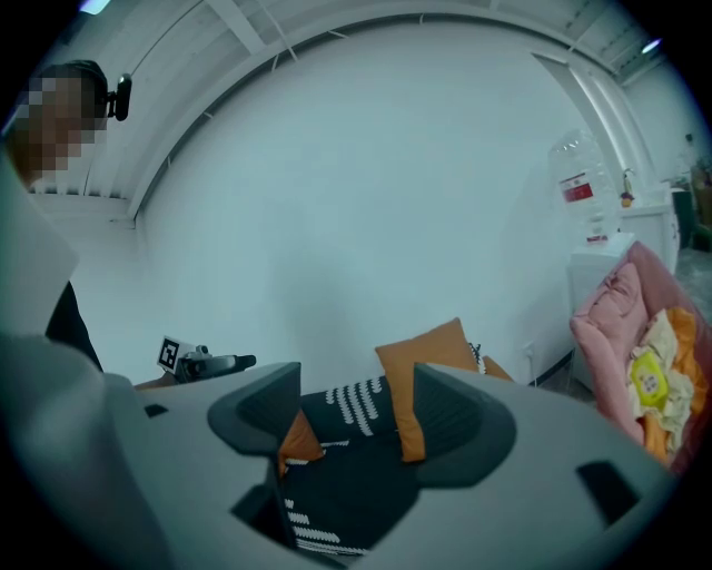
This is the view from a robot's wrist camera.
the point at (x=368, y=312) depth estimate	73.5 centimeters.
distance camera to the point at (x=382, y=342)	74.8 centimeters.
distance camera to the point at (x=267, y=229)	75.0 centimeters.
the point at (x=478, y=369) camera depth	58.5 centimeters.
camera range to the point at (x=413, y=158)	60.6 centimeters.
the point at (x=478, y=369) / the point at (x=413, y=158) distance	94.9 centimeters.
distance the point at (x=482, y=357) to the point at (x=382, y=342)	51.7 centimeters.
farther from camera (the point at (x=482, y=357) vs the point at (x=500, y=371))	The point at (x=482, y=357).
